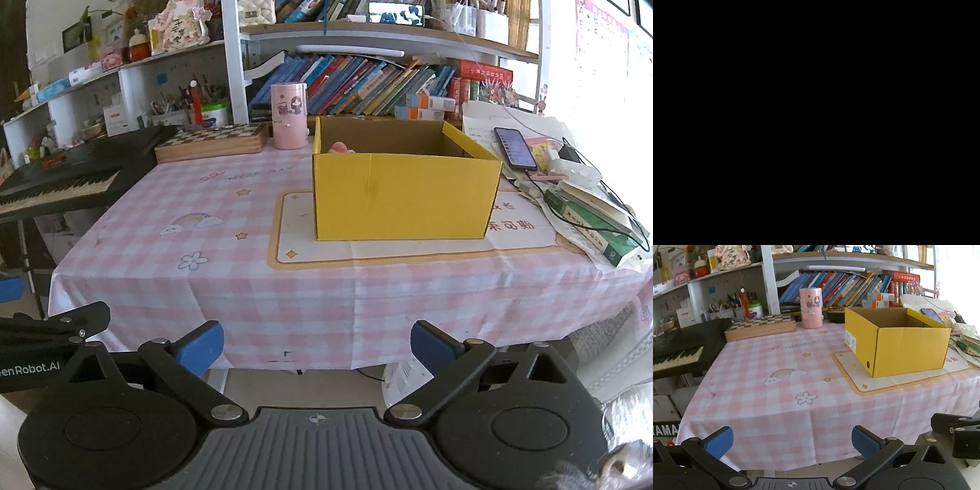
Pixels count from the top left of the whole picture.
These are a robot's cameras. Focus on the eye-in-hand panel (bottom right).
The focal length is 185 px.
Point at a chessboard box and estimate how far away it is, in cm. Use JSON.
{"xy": [760, 326], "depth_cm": 68.5}
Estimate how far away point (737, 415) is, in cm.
33.9
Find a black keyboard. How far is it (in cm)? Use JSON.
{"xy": [656, 353], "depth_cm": 66.8}
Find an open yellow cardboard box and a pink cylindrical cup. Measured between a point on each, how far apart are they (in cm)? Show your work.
Open yellow cardboard box: pixel (898, 343), depth ≈ 34.3 cm
Pink cylindrical cup: pixel (811, 307), depth ≈ 67.1 cm
Difference across the image ≈ 25.8 cm
Depth difference = 67.1 - 34.3 = 32.8 cm
Straight-line distance = √(difference across the image² + depth difference²) = √(25.8² + 32.8²) = 41.7 cm
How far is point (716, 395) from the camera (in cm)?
40.0
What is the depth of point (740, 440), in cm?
36.8
